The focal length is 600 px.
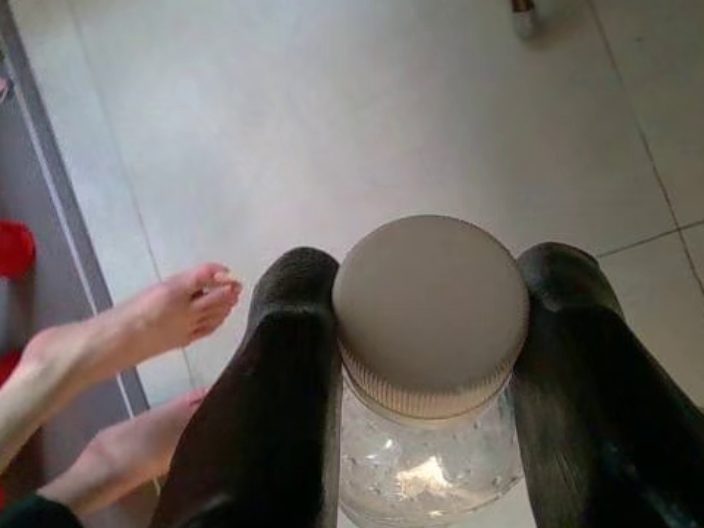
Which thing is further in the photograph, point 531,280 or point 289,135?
point 289,135

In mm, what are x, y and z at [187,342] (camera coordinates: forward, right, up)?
(629, -173, -83)

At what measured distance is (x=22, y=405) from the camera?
1.778 ft

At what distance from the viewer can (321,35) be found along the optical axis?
685mm

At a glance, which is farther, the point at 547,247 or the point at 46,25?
the point at 46,25

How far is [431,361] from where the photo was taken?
0.078m

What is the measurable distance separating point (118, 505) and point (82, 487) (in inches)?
6.04

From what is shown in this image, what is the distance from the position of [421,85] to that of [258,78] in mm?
201

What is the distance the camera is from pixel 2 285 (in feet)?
2.702

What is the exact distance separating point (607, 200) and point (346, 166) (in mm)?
287

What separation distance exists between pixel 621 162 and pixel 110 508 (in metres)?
0.744

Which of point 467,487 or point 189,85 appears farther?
point 189,85

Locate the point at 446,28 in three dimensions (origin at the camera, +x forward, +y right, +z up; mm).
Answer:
(636, 104, 259)

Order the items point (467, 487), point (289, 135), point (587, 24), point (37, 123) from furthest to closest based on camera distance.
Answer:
point (37, 123) > point (289, 135) > point (587, 24) > point (467, 487)

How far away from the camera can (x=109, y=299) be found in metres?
0.763

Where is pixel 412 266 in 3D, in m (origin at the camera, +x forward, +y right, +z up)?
(0.084, 0.009, 0.000)

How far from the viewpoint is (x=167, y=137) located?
754mm

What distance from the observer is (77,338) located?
1.931 feet

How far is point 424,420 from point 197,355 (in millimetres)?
707

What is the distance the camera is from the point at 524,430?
3.30 inches

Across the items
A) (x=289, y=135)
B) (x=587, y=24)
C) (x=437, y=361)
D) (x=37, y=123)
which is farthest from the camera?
(x=37, y=123)

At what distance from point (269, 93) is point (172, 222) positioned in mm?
203

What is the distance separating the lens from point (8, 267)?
0.778 meters
